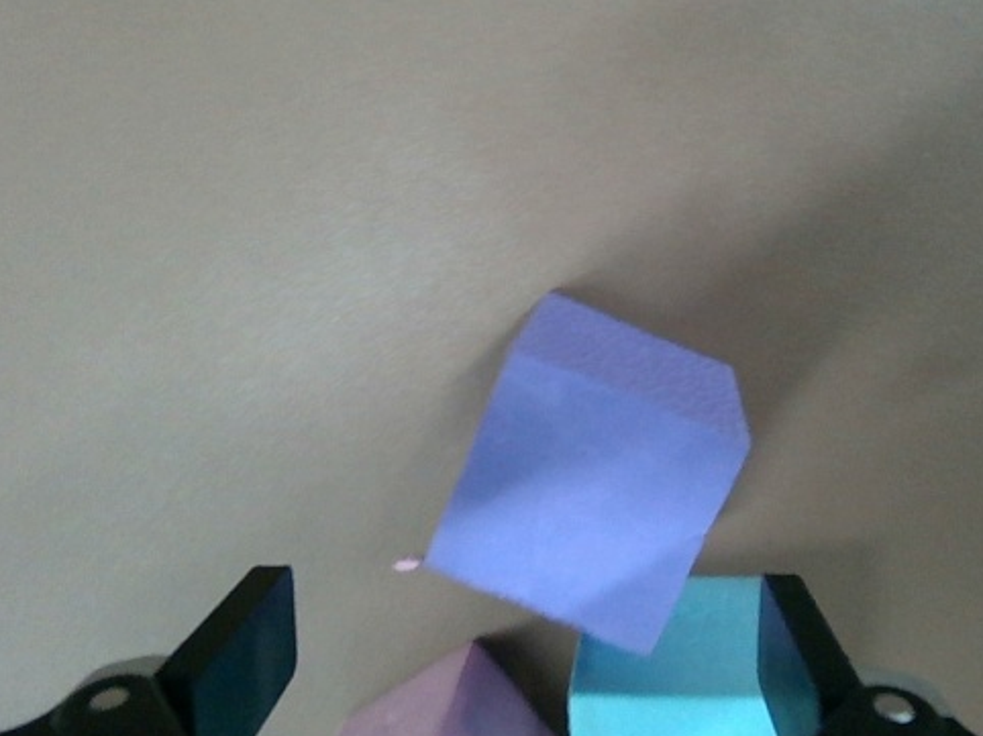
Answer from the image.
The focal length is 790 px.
(1) how much to move the arm left or right and up or down so it lines up with the light blue cube at (674,722)
Write numbers in words.
Solution: thirty-four millimetres right, forty-two millimetres down
(2) To center the purple block at (608,449) on the gripper's axis, what sideways and vertical motion is required? Write numbers in words.
Solution: seventeen millimetres right, thirty millimetres up
(3) If the end effector travels 40 millimetres straight along where it's pointed, does it stop short of the purple block at (608,449)? True or false?
Solution: false
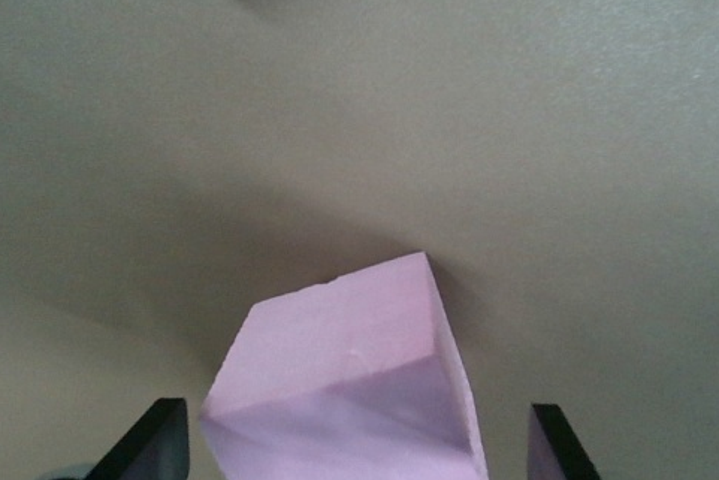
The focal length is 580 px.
(4) how much to move the arm left or right and up or down so it lines up with the pink block at (340,423)
Write numbers in words.
Solution: two millimetres left, seventeen millimetres up
